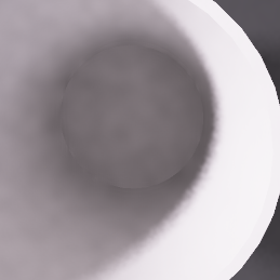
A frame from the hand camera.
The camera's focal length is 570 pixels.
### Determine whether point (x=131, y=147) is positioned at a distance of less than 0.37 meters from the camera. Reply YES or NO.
YES

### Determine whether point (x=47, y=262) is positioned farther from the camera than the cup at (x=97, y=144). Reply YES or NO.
NO

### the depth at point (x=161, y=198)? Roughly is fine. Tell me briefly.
It's roughly 0.22 meters from the lens.

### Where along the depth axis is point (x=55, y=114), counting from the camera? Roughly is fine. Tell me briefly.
The camera is 0.23 meters from point (x=55, y=114).

